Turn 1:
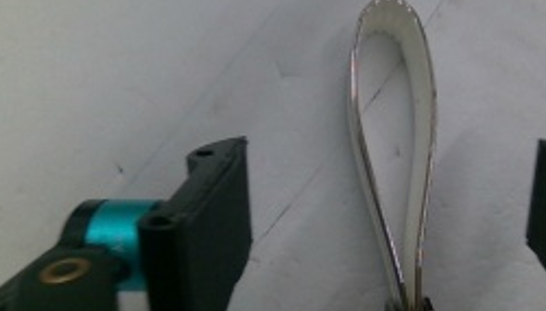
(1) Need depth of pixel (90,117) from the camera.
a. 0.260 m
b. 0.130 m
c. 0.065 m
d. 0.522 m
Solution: b
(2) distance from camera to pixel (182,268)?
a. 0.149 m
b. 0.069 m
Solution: b
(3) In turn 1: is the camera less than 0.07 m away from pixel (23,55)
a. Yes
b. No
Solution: b
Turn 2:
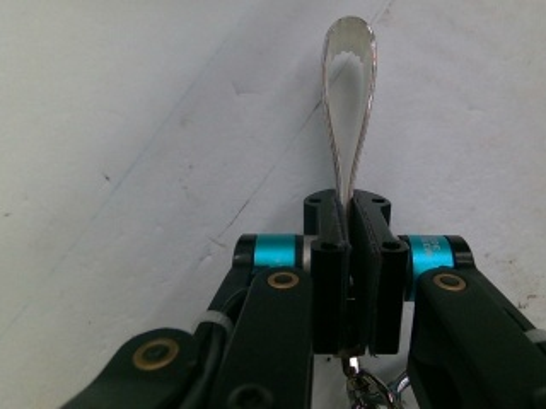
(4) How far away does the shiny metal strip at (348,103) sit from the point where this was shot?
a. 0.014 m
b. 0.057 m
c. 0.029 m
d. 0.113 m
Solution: d
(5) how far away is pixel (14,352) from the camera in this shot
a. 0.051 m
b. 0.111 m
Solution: b
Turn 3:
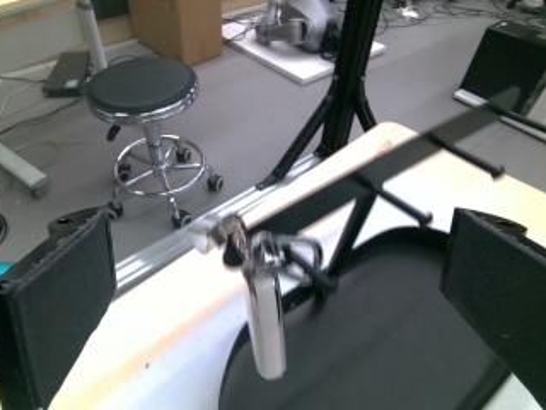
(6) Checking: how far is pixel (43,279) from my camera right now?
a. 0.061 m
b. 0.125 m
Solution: a
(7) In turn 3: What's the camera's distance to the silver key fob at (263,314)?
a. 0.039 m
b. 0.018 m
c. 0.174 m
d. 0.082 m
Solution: c
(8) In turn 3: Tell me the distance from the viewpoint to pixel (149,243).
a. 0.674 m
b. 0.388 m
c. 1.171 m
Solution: c
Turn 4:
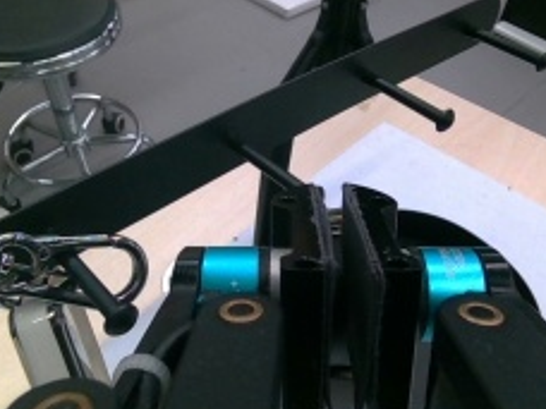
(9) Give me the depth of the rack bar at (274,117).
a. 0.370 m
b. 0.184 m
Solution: b
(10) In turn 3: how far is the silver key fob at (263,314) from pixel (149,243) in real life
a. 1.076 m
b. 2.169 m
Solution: a
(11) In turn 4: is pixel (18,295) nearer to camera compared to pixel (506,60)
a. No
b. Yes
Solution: b
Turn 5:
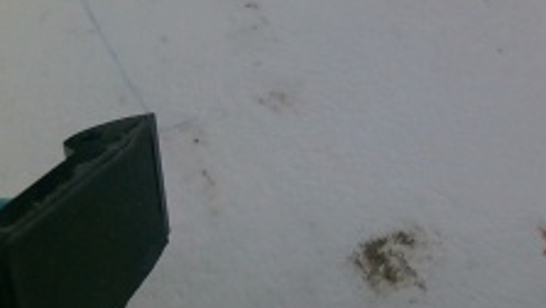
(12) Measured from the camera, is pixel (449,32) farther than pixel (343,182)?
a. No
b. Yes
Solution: b
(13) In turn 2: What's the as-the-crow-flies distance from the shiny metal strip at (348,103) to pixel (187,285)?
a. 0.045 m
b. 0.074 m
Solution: b
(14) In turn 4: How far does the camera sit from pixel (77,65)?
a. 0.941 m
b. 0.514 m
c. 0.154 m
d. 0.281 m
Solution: a
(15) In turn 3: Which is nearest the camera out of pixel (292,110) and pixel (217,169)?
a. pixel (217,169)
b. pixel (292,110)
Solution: a
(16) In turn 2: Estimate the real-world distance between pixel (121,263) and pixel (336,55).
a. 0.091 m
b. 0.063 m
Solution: a
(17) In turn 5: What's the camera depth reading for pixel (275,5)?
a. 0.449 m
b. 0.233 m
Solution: b
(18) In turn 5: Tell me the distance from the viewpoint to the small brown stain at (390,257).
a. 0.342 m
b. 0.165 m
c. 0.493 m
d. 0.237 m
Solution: b
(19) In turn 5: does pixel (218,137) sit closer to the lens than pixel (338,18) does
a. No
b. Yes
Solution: b
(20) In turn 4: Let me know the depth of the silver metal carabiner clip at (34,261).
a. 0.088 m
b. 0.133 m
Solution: b
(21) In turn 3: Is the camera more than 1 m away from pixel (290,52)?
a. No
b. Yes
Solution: b
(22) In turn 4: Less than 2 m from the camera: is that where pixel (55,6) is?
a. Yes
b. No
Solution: a
